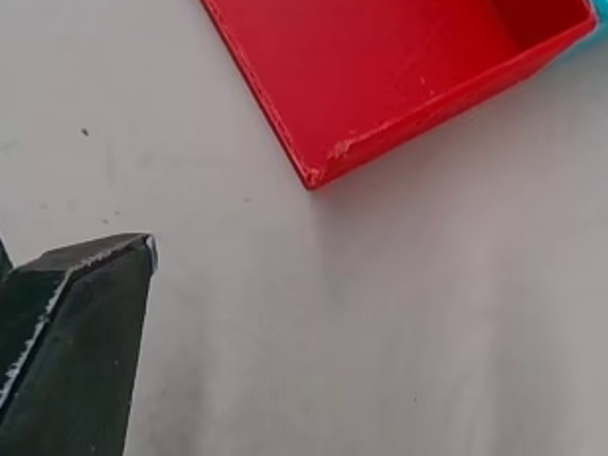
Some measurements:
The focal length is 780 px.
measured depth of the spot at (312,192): 19 cm
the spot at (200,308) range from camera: 18 cm
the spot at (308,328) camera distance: 18 cm
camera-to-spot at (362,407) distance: 18 cm
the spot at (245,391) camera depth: 17 cm
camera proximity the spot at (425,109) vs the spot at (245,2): the spot at (425,109)
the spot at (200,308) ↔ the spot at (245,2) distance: 8 cm
